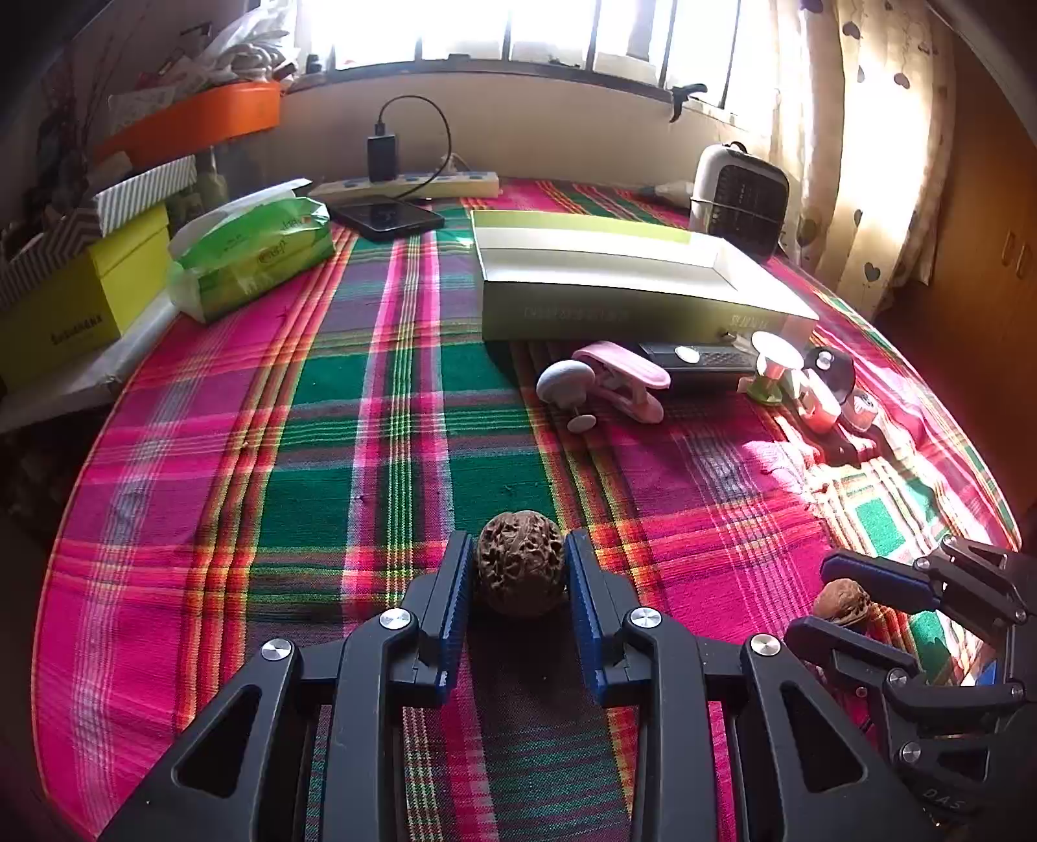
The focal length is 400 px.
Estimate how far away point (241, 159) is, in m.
0.358
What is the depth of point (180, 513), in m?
0.123
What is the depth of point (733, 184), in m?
0.321
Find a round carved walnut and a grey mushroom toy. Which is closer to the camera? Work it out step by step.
Round carved walnut: pixel (520, 562), depth ~ 10.4 cm
Grey mushroom toy: pixel (564, 382), depth ~ 16.5 cm
Depths: 10.4 < 16.5
Answer: round carved walnut
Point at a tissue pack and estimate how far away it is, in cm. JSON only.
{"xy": [251, 249], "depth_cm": 22.5}
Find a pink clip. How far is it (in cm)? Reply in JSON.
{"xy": [621, 379], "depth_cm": 17.5}
